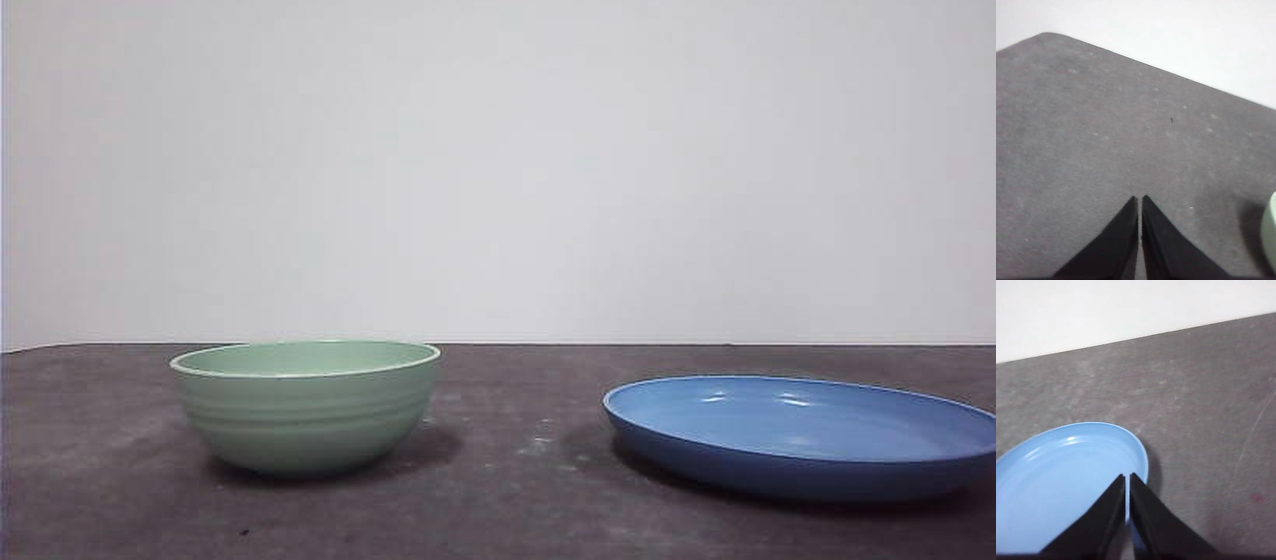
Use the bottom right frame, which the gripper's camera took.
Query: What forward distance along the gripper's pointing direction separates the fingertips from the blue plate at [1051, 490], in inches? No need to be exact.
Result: 6 inches
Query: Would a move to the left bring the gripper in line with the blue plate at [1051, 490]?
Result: Yep
